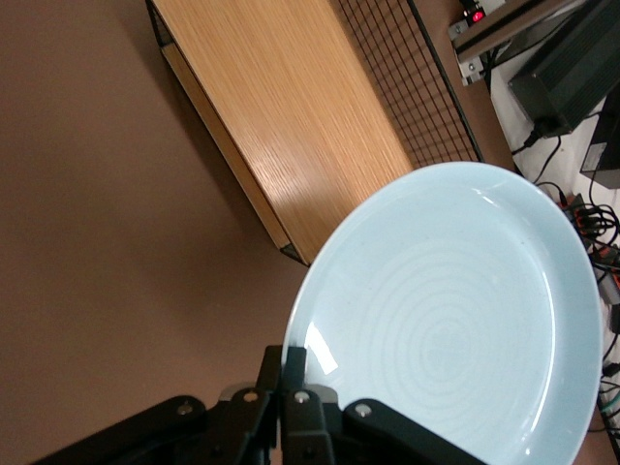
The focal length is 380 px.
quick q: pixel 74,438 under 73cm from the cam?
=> Yes
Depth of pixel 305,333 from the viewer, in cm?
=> 16.5cm
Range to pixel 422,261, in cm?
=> 18.3cm
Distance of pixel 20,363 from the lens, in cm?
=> 44.6cm
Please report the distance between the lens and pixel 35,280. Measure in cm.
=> 44.4cm
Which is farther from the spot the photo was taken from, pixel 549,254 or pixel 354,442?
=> Pixel 549,254
